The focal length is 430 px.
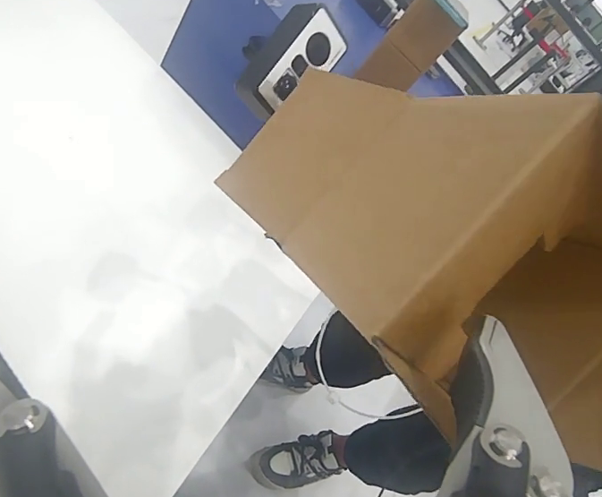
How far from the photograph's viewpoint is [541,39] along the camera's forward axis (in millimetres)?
4515

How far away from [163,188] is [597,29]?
25.142 ft

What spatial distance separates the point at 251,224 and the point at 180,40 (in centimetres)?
35.0

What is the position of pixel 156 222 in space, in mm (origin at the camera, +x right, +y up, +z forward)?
(-166, 30, 491)

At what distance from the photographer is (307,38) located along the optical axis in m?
0.264

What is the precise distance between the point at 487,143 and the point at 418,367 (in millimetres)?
66

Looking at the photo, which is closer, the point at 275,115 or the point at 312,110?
the point at 312,110

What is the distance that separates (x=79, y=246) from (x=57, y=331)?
3.78 inches

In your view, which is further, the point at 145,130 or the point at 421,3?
the point at 421,3

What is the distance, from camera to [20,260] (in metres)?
0.367

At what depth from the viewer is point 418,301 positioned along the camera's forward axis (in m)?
0.113

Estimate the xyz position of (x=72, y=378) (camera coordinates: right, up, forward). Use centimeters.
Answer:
(-19.2, -10.8, 33.5)

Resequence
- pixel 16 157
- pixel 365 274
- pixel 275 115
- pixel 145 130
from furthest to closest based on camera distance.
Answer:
pixel 145 130 > pixel 16 157 > pixel 275 115 > pixel 365 274

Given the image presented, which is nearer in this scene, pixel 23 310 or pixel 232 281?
pixel 23 310

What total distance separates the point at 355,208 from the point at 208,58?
62.9 cm

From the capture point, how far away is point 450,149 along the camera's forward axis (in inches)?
5.34

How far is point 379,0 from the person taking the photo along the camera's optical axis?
104.2 cm

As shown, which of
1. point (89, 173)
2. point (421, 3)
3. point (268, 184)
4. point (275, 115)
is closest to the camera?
point (268, 184)

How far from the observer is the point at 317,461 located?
1.087m

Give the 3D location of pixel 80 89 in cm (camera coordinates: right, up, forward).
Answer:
(-27.5, 19.9, 53.5)

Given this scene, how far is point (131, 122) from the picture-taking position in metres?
0.559

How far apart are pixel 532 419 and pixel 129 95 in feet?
2.037

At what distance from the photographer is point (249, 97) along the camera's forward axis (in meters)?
0.267
